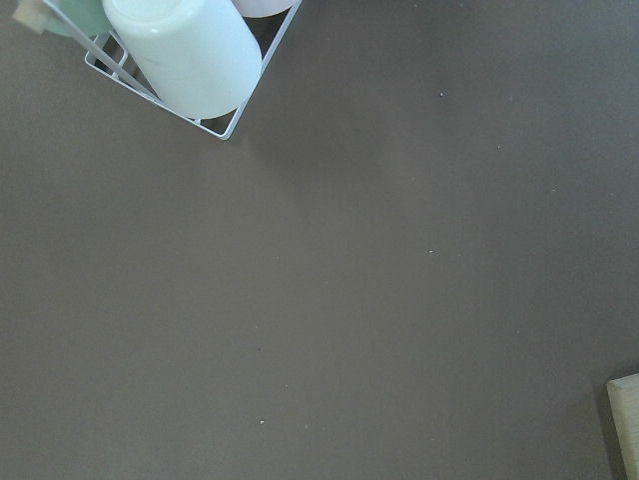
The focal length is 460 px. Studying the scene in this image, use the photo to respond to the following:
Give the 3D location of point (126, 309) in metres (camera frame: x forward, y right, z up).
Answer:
(0.396, -0.165, -0.057)

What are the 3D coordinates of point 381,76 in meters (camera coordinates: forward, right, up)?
(0.395, 0.053, 0.141)

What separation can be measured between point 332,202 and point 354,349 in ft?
0.417

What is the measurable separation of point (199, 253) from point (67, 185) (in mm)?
126

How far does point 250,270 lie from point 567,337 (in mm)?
279

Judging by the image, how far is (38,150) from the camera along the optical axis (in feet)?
1.289

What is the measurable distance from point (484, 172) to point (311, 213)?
152 millimetres

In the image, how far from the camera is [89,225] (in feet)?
1.294

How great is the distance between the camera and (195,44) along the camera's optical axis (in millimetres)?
249

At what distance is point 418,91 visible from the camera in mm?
395

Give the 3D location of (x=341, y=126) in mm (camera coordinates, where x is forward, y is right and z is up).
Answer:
(395, 19, 99)

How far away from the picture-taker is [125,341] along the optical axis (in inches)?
15.60

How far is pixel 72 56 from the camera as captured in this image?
15.43 inches

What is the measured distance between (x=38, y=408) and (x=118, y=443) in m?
0.075

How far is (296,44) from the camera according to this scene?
39.4 cm

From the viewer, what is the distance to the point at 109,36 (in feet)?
1.274

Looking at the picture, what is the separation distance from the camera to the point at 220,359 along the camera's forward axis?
397 mm

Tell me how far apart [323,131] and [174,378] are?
246mm
